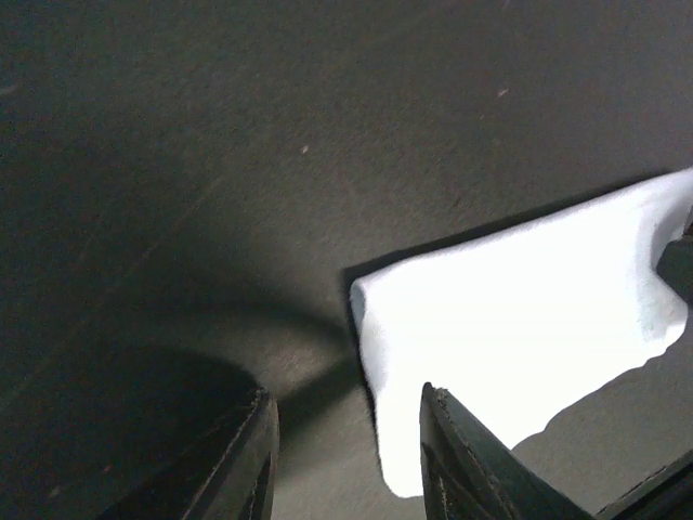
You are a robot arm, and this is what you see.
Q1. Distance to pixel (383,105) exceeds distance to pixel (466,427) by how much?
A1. Close to 0.030 m.

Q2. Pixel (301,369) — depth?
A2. That's 0.101 m.

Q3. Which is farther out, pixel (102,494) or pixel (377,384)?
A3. pixel (377,384)

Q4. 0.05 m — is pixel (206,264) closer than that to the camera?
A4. no

